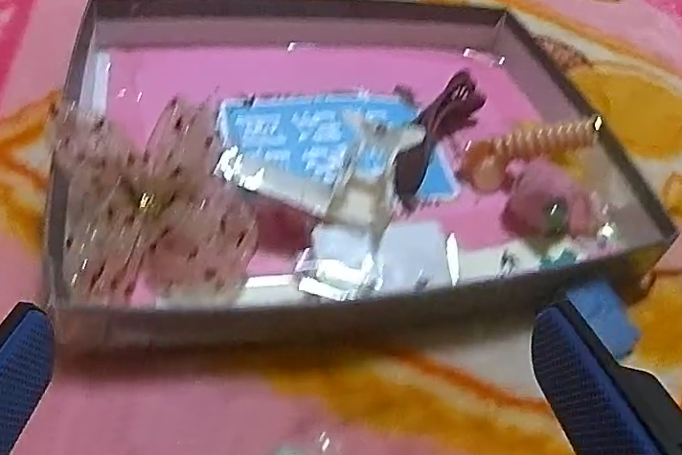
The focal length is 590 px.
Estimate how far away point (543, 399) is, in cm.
22.7
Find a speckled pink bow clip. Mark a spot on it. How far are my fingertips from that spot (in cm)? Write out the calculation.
Where the fingertips would meet: at (287, 304), depth ≈ 13.1 cm
Speckled pink bow clip: at (154, 216), depth ≈ 24.9 cm
Ahead = object depth - fingertip depth = 24.9 - 13.1 = 11.8 cm
Right of the fingertips ≈ -5.7 cm
Down from the fingertips ≈ -0.7 cm
Total distance = √(ahead² + right² + down²) = √(11.8² + (-5.7)² + (-0.7)²) = 13.1 cm
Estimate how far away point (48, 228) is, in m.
0.22
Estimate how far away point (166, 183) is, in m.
0.25
